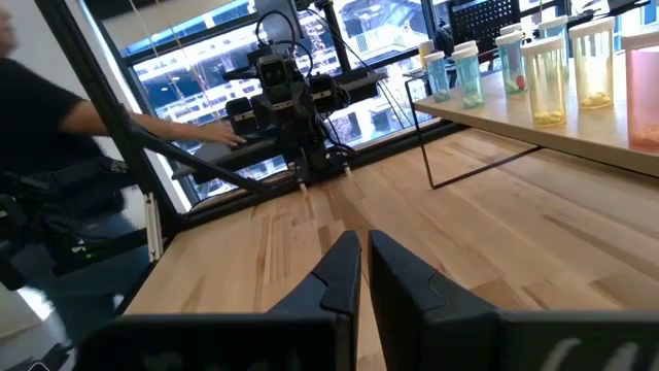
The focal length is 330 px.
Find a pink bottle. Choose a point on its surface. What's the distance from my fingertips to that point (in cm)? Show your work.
Where the fingertips would meet: pixel (367, 243), depth ≈ 10.9 cm
Pink bottle: pixel (639, 44), depth ≈ 16.6 cm
Forward = object depth − fingertip depth = 16.6 − 10.9 = 5.7 cm
Right of the fingertips ≈ 14.2 cm
Down from the fingertips ≈ -9.0 cm
Total distance = √(forward² + right² + down²) = √(5.7² + 14.2² + (-9.0)²) = 17.8 cm
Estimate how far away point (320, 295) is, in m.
0.064
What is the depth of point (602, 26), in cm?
23.2
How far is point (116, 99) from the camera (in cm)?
65.6
